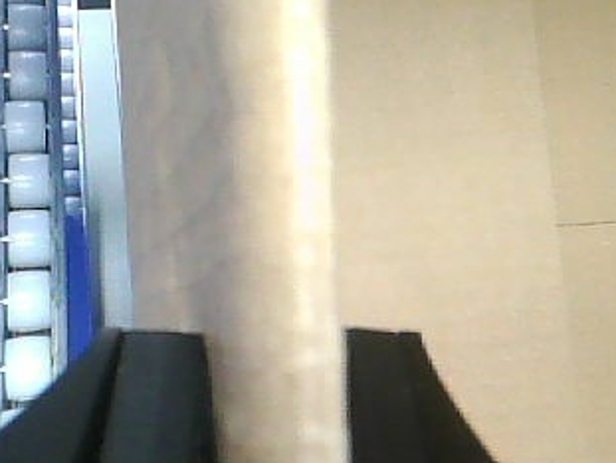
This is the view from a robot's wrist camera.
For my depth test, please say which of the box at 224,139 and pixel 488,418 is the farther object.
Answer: pixel 488,418
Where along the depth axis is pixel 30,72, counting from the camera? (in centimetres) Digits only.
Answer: 56.7
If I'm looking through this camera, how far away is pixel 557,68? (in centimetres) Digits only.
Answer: 36.6
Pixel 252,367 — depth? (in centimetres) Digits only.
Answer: 9.5
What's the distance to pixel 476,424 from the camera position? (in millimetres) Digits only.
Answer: 336
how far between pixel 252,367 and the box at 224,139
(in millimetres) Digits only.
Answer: 22
